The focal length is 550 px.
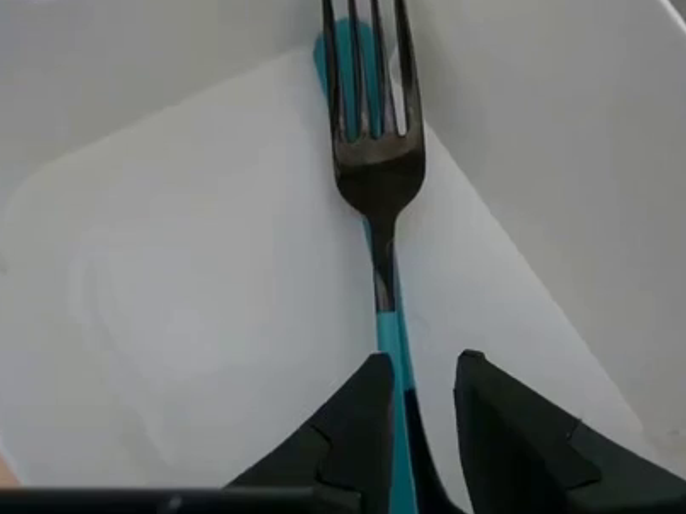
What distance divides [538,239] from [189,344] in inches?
4.00

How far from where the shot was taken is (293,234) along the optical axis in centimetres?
15.8

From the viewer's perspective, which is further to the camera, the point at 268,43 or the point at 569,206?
the point at 268,43

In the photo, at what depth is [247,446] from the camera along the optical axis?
0.140 meters

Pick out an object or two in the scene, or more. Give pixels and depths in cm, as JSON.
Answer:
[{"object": "white bin", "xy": [143, 293], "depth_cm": 14.7}, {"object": "blue-handled fork", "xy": [380, 157], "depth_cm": 14.4}]

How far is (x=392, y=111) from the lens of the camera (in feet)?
0.484

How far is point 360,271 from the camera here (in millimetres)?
160

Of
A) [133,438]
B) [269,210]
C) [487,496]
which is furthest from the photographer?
[269,210]

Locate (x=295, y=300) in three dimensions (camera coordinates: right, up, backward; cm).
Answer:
(-1.3, -1.2, -15.3)

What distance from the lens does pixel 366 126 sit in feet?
0.483

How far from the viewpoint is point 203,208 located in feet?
0.511

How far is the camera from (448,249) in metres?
0.163

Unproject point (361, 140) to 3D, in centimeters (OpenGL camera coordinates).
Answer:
(0.5, 3.0, -14.6)

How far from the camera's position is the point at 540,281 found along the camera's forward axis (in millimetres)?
164

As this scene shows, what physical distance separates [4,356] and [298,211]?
82mm

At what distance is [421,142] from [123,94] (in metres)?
0.081

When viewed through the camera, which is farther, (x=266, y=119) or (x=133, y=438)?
(x=266, y=119)

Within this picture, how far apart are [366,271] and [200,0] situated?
0.277 feet
